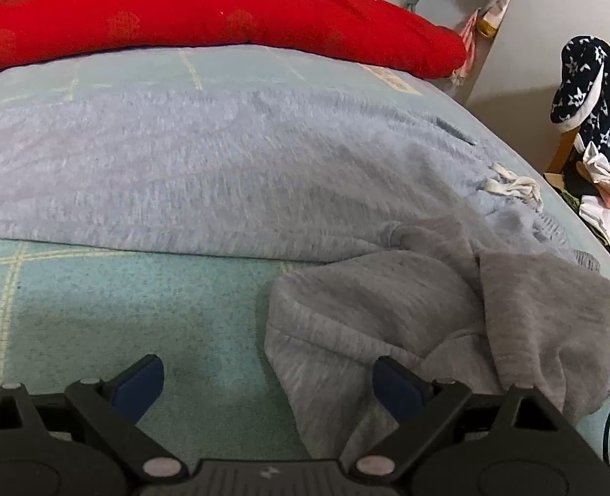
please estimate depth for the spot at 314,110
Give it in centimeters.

Estimated at 37.4 centimeters.

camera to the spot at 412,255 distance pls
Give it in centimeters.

19.8 centimeters, roughly.

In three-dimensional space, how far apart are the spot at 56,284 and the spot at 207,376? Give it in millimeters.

Roughly 94 millimeters.

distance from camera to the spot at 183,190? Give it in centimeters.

Around 22.0 centimeters.

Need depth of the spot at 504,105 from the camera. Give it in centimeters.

Somewhere near 154.7 centimeters.

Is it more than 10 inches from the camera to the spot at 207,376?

No.

